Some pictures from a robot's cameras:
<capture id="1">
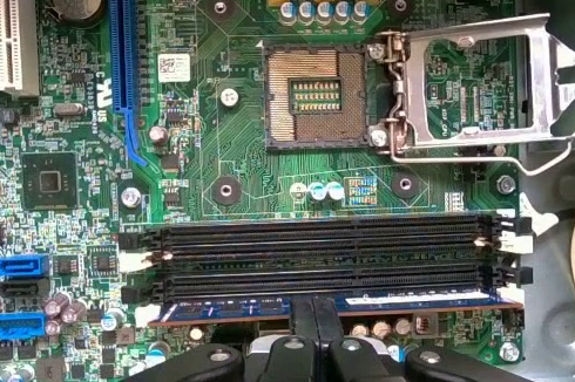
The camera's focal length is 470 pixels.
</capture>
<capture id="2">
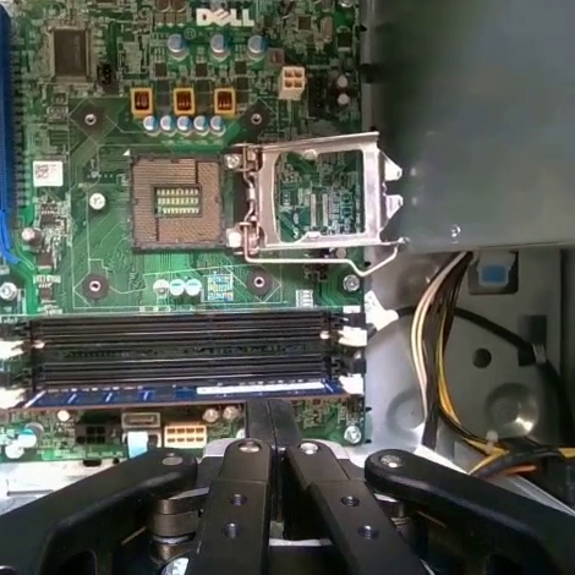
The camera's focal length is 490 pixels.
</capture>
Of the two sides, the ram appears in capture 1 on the right.
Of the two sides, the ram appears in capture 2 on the left.
